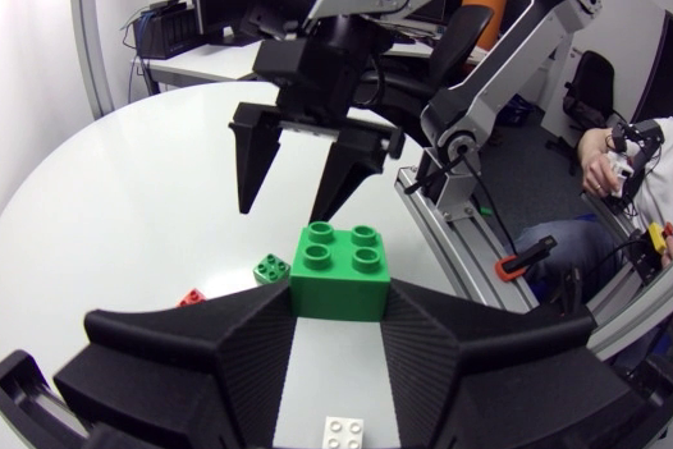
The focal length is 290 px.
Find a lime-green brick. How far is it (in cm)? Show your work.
Location: (339, 274)
Edge pixels: (292, 267), (389, 277)
Apparent span = √((389 − 292)² + (277 − 267)²) = 98 px
Actual span ≈ 3.3 cm
Depth = focal length × actual span ÷ apparent span = 290 × 3.3 ÷ 98 = 9.8 cm
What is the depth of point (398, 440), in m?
0.20
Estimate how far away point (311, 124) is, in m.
0.23
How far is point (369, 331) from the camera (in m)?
0.29
